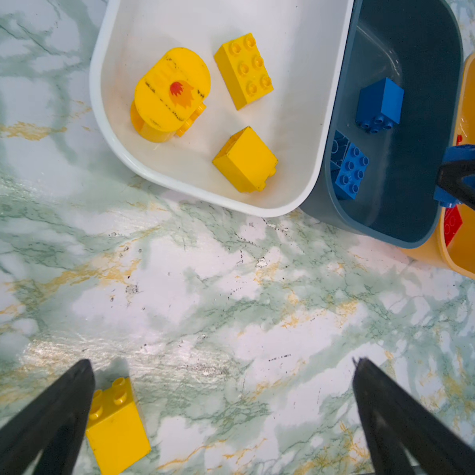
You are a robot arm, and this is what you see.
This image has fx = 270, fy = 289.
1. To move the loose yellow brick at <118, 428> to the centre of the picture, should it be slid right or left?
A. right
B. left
A
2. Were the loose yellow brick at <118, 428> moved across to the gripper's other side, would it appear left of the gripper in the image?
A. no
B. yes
A
